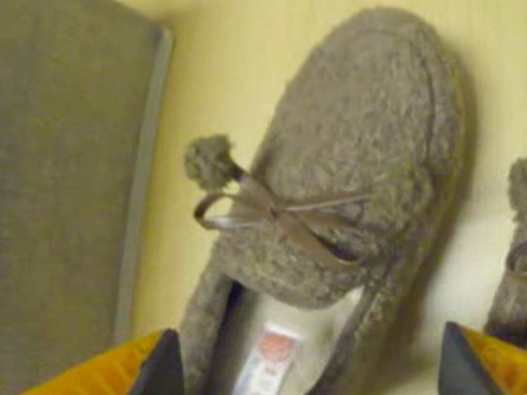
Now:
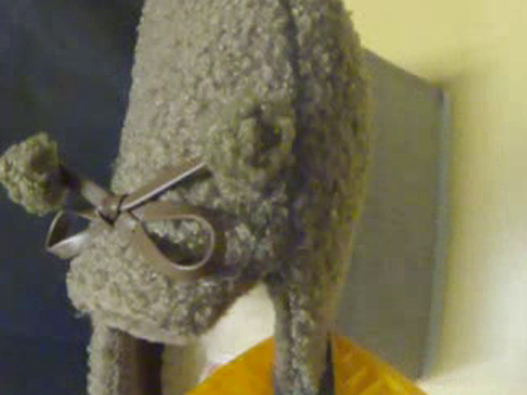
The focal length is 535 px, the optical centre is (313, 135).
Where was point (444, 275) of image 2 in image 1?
[125, 279]
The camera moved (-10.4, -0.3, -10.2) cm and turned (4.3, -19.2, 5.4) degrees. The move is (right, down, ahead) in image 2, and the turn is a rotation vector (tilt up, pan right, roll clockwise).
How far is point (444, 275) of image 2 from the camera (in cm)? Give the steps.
Match in image 1: (125, 279)
Lens distortion: too large to triangulate
Depth ≈ 40.3 cm
